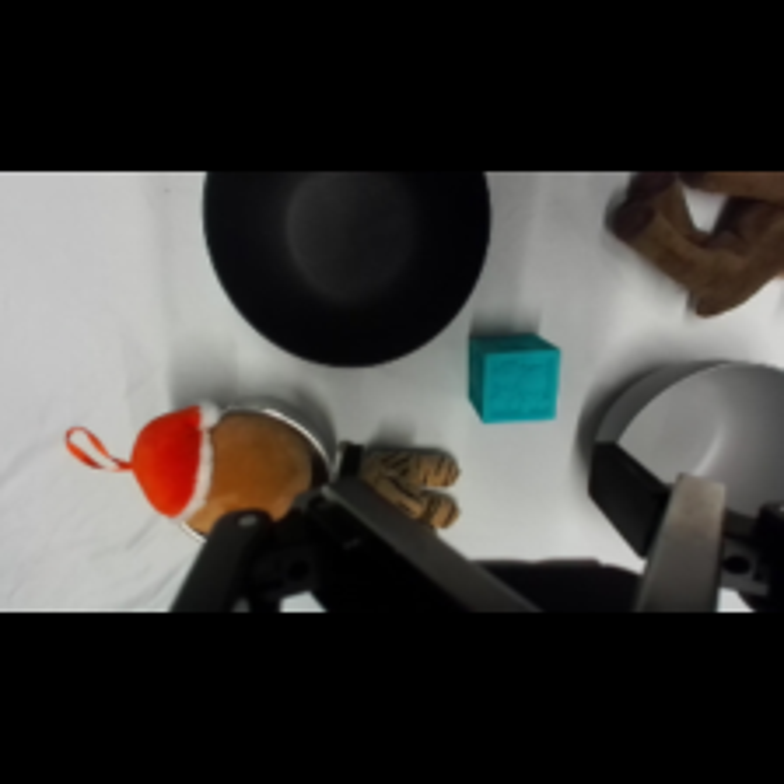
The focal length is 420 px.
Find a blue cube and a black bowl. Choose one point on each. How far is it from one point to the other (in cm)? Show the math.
Blue cube: at (512, 379), depth ≈ 31.1 cm
Black bowl: at (337, 267), depth ≈ 32.5 cm
Offset across the image ≈ 15.7 cm
Depth offset = 32.5 - 31.1 = 1.4 cm
Straight-line distance = √(offset across the image² + depth offset²) = √(15.7² + 1.4²) = 15.8 cm
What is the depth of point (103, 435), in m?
0.359
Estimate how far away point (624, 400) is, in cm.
34.8
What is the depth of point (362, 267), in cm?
32.6
